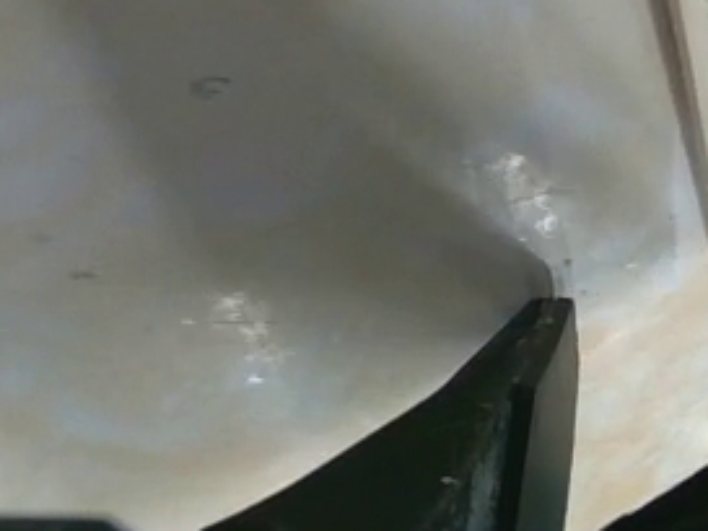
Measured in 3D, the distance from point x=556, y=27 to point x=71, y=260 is 5 cm.
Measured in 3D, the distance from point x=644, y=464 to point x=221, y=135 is 12 cm.
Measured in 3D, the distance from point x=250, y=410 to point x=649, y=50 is 6 cm.
